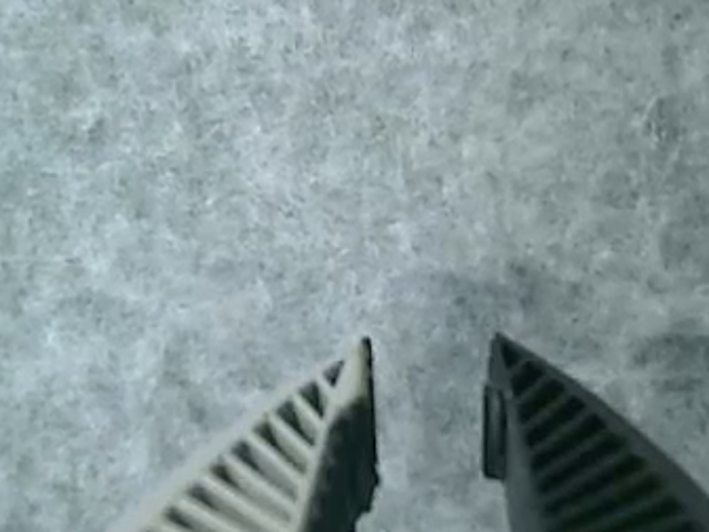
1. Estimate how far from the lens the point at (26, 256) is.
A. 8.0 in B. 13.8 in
A
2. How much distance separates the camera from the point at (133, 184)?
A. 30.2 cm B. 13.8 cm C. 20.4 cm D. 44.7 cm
C
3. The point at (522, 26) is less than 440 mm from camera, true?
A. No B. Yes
B
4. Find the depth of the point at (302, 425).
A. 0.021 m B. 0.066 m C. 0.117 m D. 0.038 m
C
